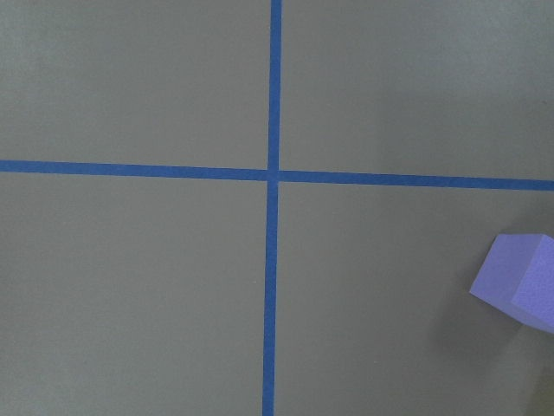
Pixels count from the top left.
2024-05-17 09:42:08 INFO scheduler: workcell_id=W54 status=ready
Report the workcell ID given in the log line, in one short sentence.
The workcell ID is W54.
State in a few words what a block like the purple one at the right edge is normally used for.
Stacking or building
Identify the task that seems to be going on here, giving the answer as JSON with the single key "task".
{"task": "moving an object on a marked surface"}
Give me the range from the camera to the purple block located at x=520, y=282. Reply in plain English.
In camera coordinates, the purple block located at x=520, y=282 has a depth of 30.5 centimeters.
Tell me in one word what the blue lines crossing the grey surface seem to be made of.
Tape
